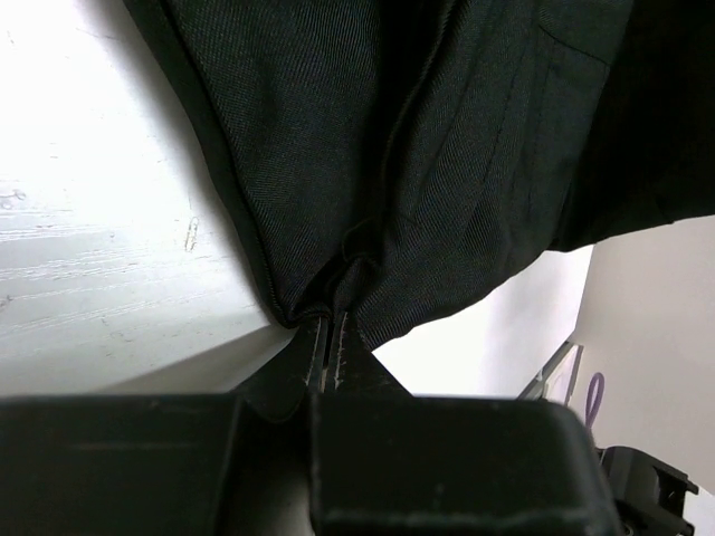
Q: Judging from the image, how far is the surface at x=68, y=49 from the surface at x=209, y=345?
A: 0.073 metres
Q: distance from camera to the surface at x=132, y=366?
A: 0.101 metres
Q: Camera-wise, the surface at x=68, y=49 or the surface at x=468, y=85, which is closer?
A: The surface at x=68, y=49
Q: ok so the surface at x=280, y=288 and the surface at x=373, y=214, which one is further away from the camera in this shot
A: The surface at x=373, y=214
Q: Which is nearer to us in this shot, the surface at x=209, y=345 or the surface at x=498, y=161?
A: The surface at x=209, y=345
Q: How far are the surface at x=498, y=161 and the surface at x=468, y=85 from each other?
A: 0.041 metres
